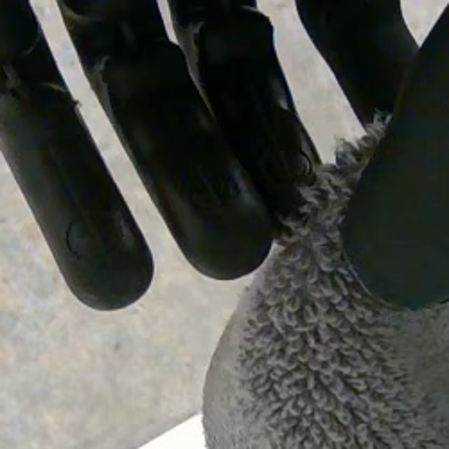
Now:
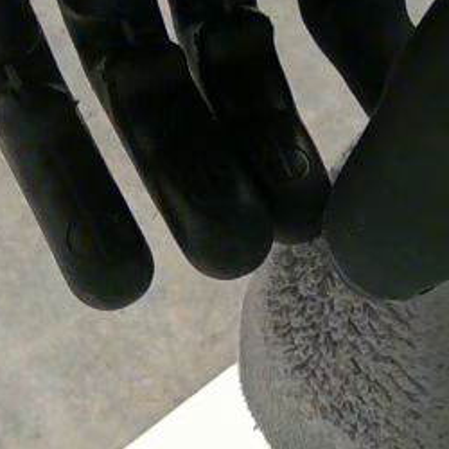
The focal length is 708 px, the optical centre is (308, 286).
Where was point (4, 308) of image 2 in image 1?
out of view
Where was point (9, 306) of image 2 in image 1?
out of view
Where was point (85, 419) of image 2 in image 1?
out of view
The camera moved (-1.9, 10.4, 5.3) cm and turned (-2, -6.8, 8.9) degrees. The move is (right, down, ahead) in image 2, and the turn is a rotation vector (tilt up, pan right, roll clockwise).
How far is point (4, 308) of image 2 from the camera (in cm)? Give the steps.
Same point in image 1: out of view, so can't triangulate
Depth ≈ 59.8 cm
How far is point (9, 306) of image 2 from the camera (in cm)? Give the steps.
Same point in image 1: out of view, so can't triangulate
Depth ≈ 60.0 cm
